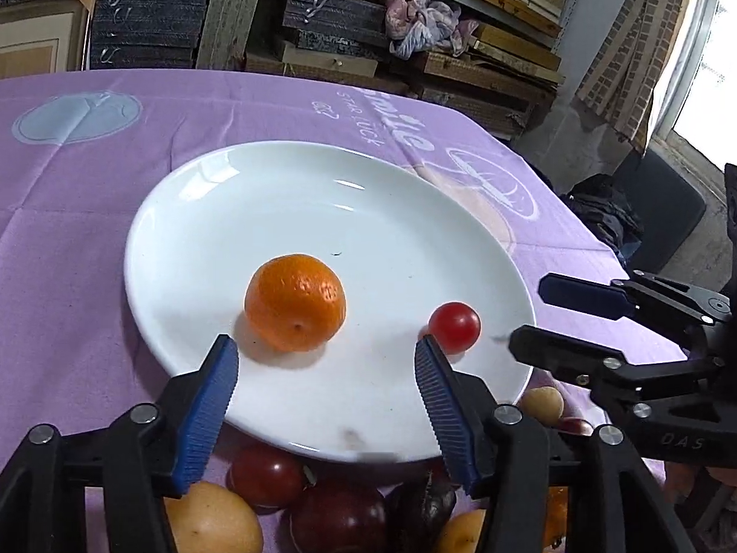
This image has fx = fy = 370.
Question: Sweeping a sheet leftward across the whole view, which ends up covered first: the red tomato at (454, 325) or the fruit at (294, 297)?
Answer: the red tomato

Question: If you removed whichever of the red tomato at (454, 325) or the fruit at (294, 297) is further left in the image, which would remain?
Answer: the red tomato

